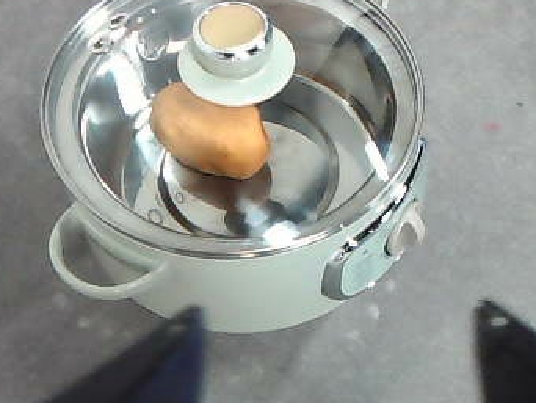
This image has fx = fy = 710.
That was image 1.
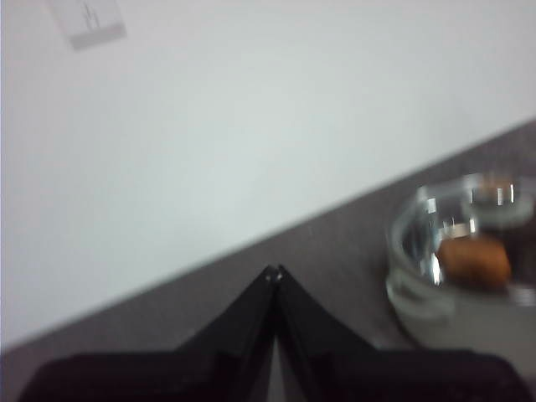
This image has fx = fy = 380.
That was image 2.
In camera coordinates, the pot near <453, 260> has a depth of 0.502 meters.
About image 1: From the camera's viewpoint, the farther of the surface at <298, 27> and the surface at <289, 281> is the surface at <298, 27>.
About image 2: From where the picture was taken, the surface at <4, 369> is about 0.669 meters away.
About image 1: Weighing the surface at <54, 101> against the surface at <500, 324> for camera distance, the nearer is the surface at <500, 324>.
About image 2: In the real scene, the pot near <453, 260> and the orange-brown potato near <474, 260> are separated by 0.027 meters, point to point.
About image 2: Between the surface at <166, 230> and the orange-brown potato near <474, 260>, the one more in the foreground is the orange-brown potato near <474, 260>.
